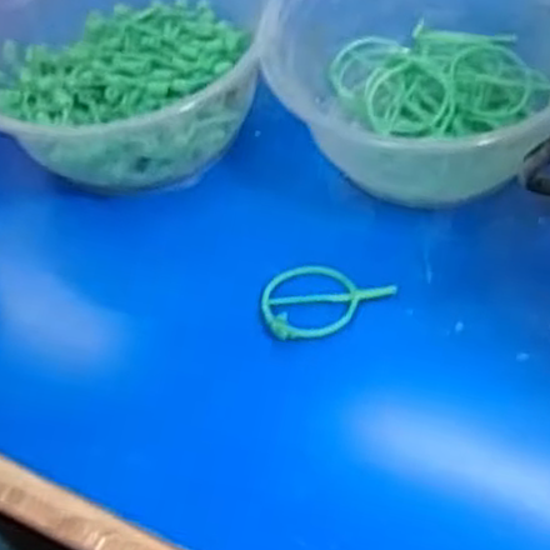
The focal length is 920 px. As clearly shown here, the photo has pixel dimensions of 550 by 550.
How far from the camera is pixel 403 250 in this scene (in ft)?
1.204

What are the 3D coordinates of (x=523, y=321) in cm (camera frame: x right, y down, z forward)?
(9.3, 1.8, 33.8)

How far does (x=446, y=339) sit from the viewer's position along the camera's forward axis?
338 millimetres

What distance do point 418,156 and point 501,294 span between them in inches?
2.64

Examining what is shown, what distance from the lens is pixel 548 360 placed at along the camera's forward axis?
32.7cm

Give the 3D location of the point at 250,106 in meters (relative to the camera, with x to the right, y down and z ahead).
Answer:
(-0.011, -0.076, 0.411)

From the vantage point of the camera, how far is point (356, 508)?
30.6cm

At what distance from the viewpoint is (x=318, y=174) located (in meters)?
0.403

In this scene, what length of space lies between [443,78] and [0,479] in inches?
9.04

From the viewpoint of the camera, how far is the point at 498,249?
1.179ft

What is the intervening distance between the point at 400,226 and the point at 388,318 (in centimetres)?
4.7

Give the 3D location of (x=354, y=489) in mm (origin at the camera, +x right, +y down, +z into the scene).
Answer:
(27, 71, 310)

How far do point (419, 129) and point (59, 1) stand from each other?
0.172 m

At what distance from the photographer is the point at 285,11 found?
37.8cm

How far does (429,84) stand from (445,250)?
0.077 metres

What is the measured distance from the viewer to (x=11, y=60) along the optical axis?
0.404 meters

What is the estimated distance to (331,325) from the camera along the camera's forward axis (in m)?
0.345
